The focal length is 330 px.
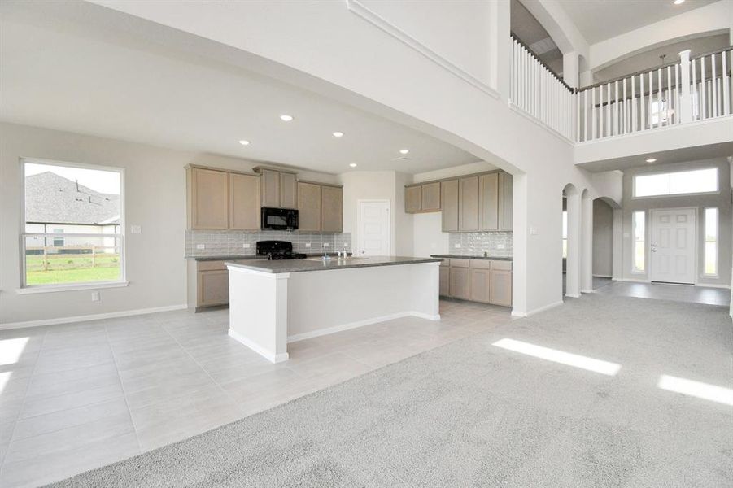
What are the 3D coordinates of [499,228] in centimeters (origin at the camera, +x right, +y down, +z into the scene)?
(233, -28, 573)

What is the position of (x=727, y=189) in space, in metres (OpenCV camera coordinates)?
(8.27, -1.26, 7.50)

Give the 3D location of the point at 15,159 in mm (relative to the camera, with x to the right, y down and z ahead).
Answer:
(-4662, -1120, 4352)

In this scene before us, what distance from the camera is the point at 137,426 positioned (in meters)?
2.04

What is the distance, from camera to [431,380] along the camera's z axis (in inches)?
105

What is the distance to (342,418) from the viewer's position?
2096mm

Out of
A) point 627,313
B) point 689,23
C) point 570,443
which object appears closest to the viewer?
point 570,443

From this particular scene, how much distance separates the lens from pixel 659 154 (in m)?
5.58

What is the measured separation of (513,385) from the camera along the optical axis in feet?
8.45

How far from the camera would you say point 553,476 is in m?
1.58

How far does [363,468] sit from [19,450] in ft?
6.28

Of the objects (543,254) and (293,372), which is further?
(543,254)

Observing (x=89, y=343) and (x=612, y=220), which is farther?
(x=612, y=220)

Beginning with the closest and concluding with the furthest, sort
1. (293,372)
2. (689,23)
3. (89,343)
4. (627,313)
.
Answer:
(293,372), (89,343), (627,313), (689,23)

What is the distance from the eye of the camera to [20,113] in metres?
3.96

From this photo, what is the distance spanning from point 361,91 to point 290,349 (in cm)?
261

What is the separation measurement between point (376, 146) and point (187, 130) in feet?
9.00

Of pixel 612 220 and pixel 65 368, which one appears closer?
pixel 65 368

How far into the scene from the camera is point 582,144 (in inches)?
245

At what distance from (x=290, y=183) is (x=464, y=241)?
12.2 ft

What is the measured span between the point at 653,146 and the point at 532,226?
2.62 metres

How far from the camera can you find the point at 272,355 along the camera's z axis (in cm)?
314

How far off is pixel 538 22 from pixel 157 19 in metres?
6.73
